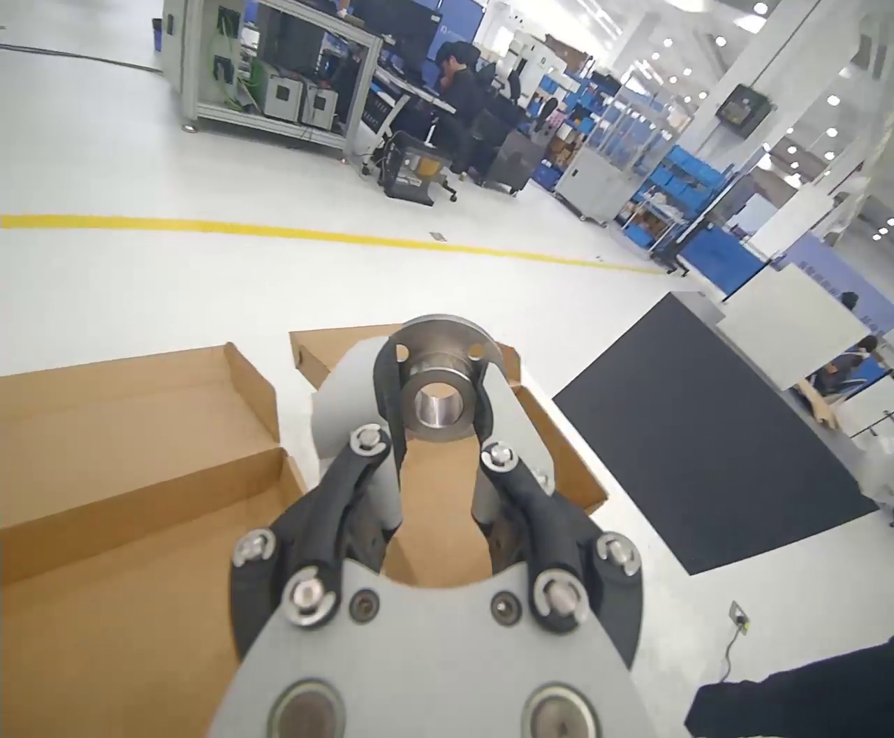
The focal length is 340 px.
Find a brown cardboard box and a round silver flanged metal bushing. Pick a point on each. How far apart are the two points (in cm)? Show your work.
Brown cardboard box: at (438, 546), depth ≈ 39.8 cm
Round silver flanged metal bushing: at (448, 349), depth ≈ 13.1 cm
Offset across the image ≈ 21.7 cm
Depth offset = 39.8 − 13.1 = 26.7 cm
Total distance = √(offset across the image² + depth offset²) = √(21.7² + 26.7²) = 34.4 cm
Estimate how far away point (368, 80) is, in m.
2.55
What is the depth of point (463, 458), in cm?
49.9
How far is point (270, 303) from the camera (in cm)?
151.9
